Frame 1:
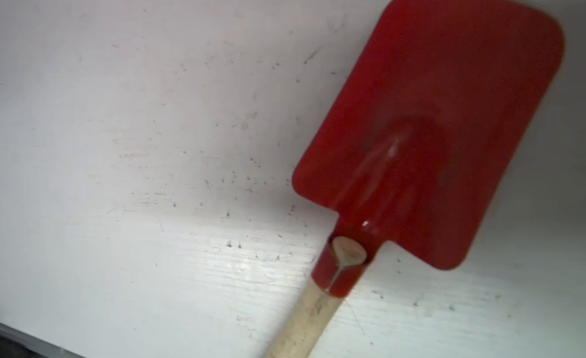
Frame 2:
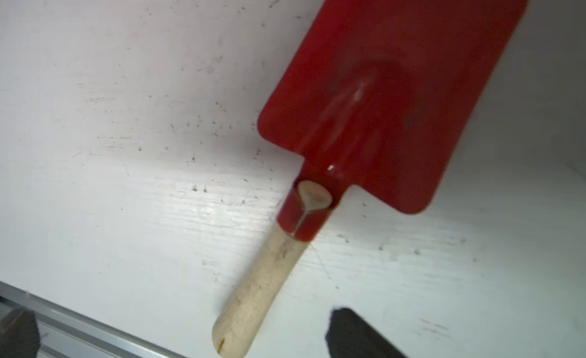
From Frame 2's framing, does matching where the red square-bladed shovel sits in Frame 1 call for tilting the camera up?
yes
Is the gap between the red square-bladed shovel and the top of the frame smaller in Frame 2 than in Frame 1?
yes
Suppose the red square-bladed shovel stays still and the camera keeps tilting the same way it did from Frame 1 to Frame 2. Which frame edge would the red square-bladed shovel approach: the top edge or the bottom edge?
the top edge
